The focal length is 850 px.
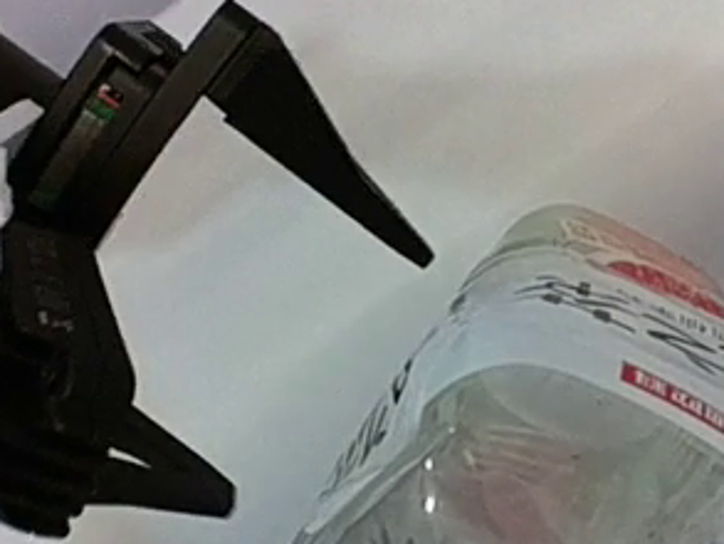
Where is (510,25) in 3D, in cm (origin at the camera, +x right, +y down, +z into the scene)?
(9.2, -16.2, 53.3)

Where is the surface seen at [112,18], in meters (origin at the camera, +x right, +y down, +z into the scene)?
(-0.238, -0.239, 0.754)

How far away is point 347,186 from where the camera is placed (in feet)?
0.66

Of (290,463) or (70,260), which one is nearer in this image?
(70,260)

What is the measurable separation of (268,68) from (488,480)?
0.338 ft

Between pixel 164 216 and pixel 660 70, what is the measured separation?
1.112ft

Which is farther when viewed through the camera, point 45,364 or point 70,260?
point 70,260

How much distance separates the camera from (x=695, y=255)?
400 mm

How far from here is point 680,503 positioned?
12.7cm

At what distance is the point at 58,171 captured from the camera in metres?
0.18

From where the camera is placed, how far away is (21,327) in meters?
0.12

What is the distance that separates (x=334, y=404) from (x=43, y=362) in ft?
1.09

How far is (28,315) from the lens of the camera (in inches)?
4.79

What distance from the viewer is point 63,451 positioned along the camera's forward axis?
0.399 ft

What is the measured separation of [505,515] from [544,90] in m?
0.41

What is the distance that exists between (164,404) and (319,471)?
4.82 inches

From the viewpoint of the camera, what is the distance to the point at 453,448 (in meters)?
0.13

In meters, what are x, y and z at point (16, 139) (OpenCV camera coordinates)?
(-0.076, -0.030, 0.175)

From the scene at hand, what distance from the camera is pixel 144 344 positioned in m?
0.53

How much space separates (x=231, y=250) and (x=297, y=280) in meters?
0.06

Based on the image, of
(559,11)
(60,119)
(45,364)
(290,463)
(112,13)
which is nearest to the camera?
(45,364)

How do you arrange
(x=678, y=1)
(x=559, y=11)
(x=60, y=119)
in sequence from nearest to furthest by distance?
(x=60, y=119)
(x=678, y=1)
(x=559, y=11)
